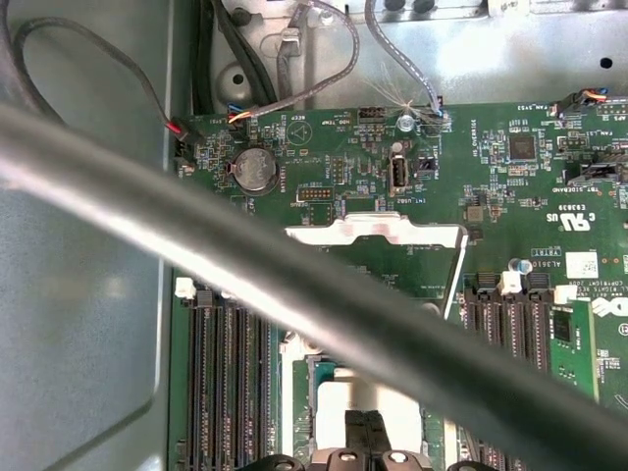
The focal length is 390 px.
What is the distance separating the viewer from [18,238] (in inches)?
3.96

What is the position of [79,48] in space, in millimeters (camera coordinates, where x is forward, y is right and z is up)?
(124, -76, 62)

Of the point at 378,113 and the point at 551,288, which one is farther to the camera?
the point at 378,113

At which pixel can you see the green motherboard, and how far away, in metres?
(324, 147), 0.184 metres

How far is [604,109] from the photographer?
0.17m

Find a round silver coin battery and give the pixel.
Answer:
(253,169)

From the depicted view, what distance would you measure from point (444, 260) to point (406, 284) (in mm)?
20

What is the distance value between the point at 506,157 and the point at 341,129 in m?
0.08

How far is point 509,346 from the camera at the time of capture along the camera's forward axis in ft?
0.54

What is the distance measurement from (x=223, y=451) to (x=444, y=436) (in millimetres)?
98

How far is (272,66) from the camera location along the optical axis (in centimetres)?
20.9

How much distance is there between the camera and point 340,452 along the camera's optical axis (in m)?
0.11

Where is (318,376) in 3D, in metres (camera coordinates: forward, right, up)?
(0.168, 0.002, -0.059)

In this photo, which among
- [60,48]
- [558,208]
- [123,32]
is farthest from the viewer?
[558,208]

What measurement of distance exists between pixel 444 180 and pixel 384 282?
2.14 inches

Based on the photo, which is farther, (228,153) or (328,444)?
(228,153)

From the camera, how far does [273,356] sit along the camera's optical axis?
6.88 inches

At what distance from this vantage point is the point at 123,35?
0.489 ft

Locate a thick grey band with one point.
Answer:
[196,235]

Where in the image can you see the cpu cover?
[374,232]

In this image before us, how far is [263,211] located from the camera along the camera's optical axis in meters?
0.18
